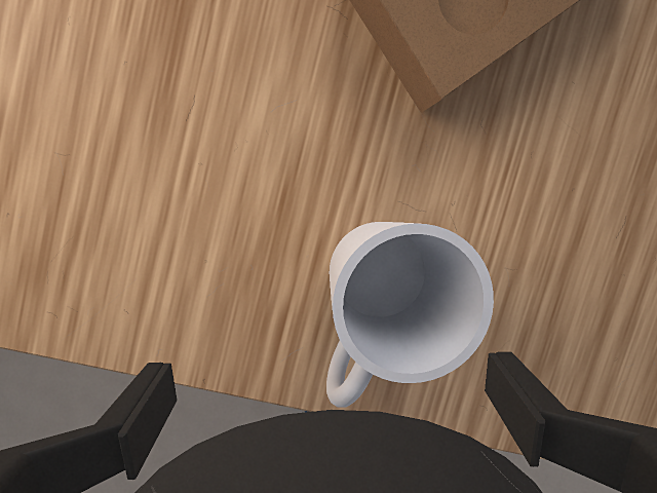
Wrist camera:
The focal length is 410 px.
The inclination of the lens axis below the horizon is 81°.
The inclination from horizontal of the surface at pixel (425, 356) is 87°.
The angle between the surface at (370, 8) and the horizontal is 90°.
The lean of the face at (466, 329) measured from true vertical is 3°.
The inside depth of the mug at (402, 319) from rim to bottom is 7.1 cm.
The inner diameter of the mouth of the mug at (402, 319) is 6.2 cm.
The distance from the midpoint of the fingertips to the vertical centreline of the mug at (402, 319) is 4.2 cm.
